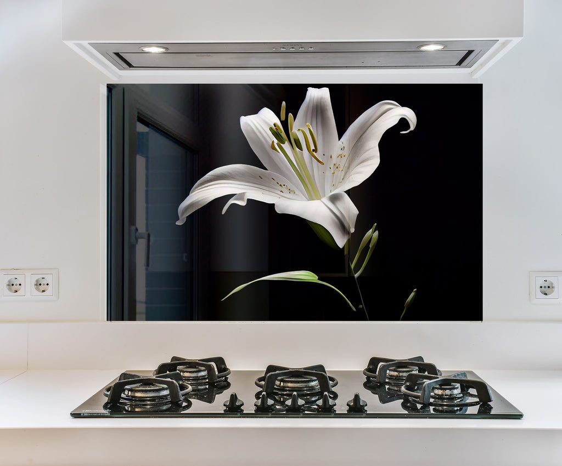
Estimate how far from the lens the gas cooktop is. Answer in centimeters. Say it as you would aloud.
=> one hundred forty-five centimetres
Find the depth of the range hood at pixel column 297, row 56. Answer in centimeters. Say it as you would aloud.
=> one hundred fifty-six centimetres
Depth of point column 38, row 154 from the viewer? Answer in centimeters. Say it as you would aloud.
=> one hundred seventy-five centimetres
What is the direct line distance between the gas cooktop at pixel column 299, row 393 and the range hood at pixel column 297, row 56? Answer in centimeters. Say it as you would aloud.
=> seventy-one centimetres
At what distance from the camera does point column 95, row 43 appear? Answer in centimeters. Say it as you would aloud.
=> one hundred forty-seven centimetres
